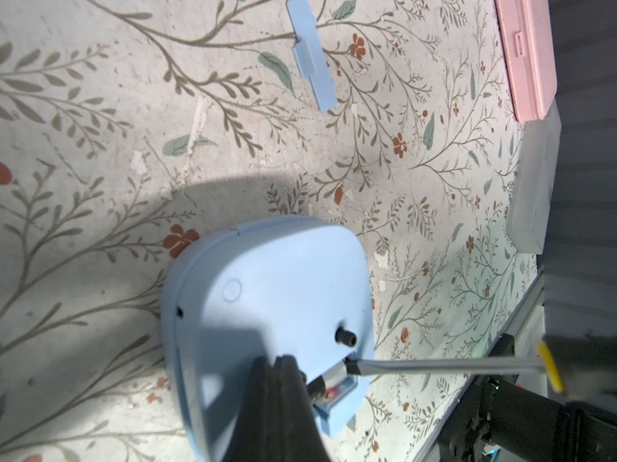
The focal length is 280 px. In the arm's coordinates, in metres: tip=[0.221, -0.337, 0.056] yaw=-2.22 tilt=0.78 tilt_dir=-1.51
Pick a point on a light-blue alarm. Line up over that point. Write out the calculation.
Light-blue alarm: pixel (269, 291)
Where the gripper would land: (215, 331)
Error right in the picture ≈ -0.001 m
Error up in the picture ≈ 0.026 m
Picture right, in the arm's axes = (cos(yaw), sin(yaw)) = (cos(-2.22), sin(-2.22)) = (-0.605, -0.797)
Picture up, in the arm's axes = (-sin(yaw), cos(yaw)) = (0.797, -0.605)
Move = error right × picture right + error up × picture up = -0.001 × (-0.605, -0.797) + 0.026 × (0.797, -0.605) = (0.021, -0.015) m
Target = tip + move = (0.221, -0.337) + (0.021, -0.015) = (0.242, -0.352) m
Distance to move = √(0.021² + (-0.015)²) = 0.026 m
Lined up already (within 0.02 m)? 0.026 ≥ 0.02, so no
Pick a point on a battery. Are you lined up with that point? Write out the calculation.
Battery: pixel (330, 381)
Where the gripper would land: (215, 331)
Error right in the picture ≈ 0.030 m
Error up in the picture ≈ -0.013 m
Picture right, in the arm's axes = (cos(yaw), sin(yaw)) = (cos(-2.22), sin(-2.22)) = (-0.605, -0.797)
Picture up, in the arm's axes = (-sin(yaw), cos(yaw)) = (0.797, -0.605)
Move = error right × picture right + error up × picture up = 0.030 × (-0.605, -0.797) + (-0.013) × (0.797, -0.605) = (-0.029, -0.016) m
Target = tip + move = (0.221, -0.337) + (-0.029, -0.016) = (0.192, -0.353) m
Distance to move = √((-0.029)² + (-0.016)²) = 0.033 m
Lined up (within 0.02 m)? 0.033 ≥ 0.02, so no
